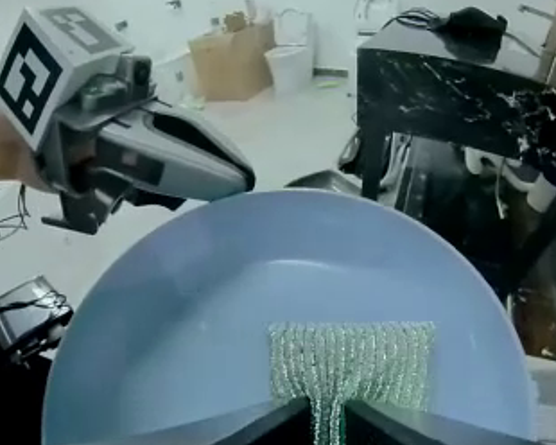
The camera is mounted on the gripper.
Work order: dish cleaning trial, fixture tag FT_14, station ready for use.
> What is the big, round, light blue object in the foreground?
A plate
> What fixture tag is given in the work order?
The fixture tag in the work order is FT_14.
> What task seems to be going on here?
Wiping or scrubbing a plate
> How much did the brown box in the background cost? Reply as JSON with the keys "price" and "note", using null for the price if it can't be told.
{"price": null, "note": "The price can't be told from the photo."}
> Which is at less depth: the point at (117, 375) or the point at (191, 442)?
point at (191, 442)
